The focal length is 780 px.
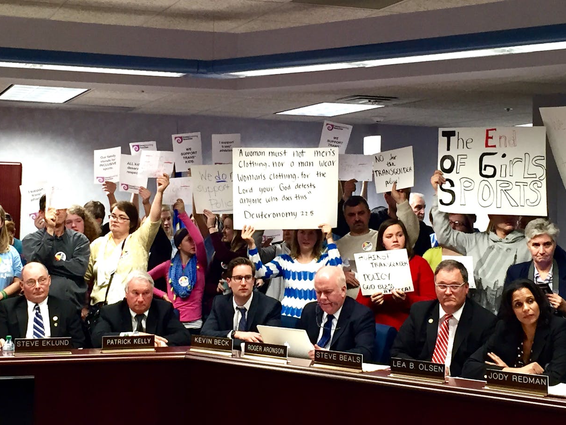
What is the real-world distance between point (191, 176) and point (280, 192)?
1097 millimetres

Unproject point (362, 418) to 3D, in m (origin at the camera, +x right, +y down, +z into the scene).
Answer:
(0.30, 0.76, 2.91)

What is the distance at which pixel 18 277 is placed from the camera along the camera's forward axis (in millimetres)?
4905

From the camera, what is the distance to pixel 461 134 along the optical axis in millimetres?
4653

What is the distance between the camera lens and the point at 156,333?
410 cm

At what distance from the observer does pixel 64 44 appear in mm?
5332

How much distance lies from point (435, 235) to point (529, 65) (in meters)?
1.31

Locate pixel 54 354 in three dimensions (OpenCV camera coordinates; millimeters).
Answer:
(-948, 588, 3237)

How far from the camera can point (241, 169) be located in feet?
16.3

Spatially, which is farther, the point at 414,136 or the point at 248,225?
the point at 414,136

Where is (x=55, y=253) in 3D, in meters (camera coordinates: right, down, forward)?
(-1.42, 0.26, 4.85)

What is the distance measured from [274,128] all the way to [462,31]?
488cm

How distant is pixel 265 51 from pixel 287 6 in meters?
0.77

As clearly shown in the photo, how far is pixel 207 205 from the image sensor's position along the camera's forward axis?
5.50 metres

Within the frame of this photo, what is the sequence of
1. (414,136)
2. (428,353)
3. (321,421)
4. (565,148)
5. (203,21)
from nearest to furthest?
(321,421), (428,353), (565,148), (203,21), (414,136)

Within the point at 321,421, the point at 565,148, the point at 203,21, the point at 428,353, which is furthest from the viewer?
the point at 203,21

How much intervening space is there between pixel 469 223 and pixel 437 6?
1363mm

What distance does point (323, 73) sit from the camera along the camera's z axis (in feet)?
19.5

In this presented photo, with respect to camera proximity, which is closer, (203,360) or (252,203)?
(203,360)

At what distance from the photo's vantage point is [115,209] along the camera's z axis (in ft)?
16.4

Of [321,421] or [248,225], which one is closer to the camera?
[321,421]

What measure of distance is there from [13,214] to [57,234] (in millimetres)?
3946

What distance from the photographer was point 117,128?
8.81 metres
